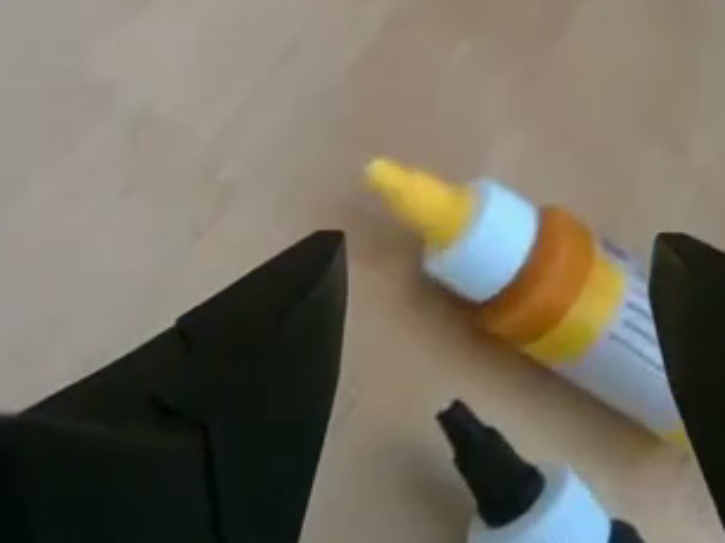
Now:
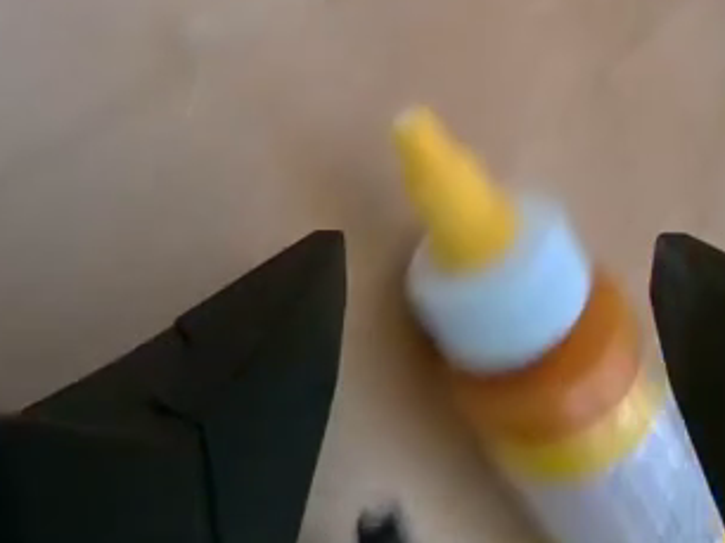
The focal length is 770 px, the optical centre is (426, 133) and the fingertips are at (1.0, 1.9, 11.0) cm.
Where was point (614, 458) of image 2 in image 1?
[604, 321]
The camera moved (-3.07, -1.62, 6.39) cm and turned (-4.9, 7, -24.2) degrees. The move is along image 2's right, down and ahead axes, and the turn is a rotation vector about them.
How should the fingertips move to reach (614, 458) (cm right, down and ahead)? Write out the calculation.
Match in image 1: (604, 321)
Lens distortion: small
Without the rotation = (604, 321) rotated by (4.9, -7, 24.2) degrees = (432, 287)
Parallax in x = 432 − 614 = -182 px
Pixels from centre = 432 − 426 = 6 px
Depth = (focal length × move right − pixels from centre × move ahead) / parallax = (770 × (-3.07) − 6 × 6.39) / (-182) = (-2363.9 − 38.34) / (-182) = -2402.24 / (-182) = 13.2 cm
Right of the camera = (x − centre x) × depth / focal length = (614 − 426) × 13.2 / 770 = 3.2 cm
Down from the camera = (y − centre y) × depth / focal length = (458 − 133) × 13.2 / 770 = 5.6 cm
Offset = (right, down, depth) − fingertips = (3.2, 5.6, 13.2) − (1.0, 1.9, 11.0) = (2.2, 3.7, 2.2) cm
Would closing now pinch that exact spot? no
